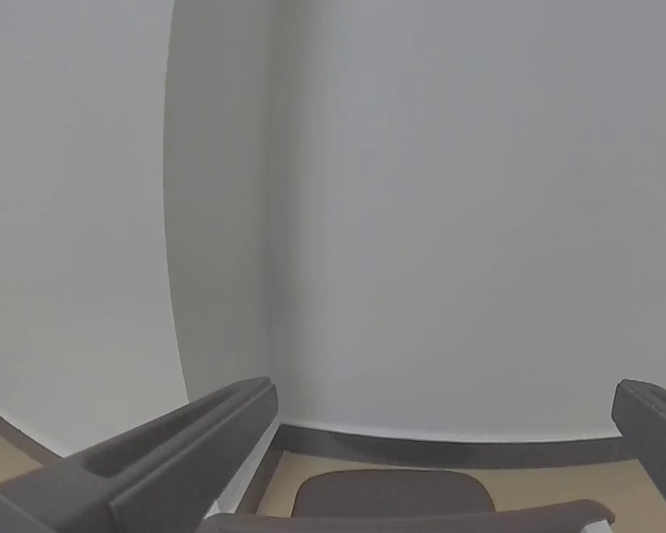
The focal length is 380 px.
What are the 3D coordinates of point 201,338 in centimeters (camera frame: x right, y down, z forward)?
(-18.4, 10.2, 53.6)

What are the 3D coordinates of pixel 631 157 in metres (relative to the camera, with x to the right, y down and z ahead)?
(0.503, -0.176, 0.486)

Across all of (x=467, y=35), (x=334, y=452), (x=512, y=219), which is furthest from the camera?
(x=334, y=452)

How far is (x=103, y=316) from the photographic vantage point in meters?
0.518

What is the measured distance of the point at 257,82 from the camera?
0.556 meters

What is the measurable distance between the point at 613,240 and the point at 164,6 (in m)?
0.758

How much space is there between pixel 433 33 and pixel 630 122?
0.377 meters

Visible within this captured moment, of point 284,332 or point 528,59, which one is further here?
point 284,332

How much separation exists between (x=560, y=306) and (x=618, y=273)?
0.422 feet

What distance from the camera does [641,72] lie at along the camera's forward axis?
431mm

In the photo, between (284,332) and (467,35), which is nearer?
(467,35)

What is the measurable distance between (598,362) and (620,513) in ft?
1.159

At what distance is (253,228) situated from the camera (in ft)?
2.111

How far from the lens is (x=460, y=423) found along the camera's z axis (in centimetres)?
75.3

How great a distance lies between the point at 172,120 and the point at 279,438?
0.720 m

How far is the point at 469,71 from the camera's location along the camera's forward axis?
51.9 cm

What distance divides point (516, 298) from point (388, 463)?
0.485 meters

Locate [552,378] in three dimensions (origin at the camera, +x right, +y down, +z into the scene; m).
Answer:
(0.425, 0.244, 0.667)

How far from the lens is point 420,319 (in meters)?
0.688

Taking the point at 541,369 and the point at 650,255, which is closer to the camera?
the point at 650,255

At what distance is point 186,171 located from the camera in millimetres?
447

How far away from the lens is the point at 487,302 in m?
0.644

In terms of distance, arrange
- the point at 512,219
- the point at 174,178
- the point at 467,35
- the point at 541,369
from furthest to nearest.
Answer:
the point at 541,369, the point at 512,219, the point at 467,35, the point at 174,178
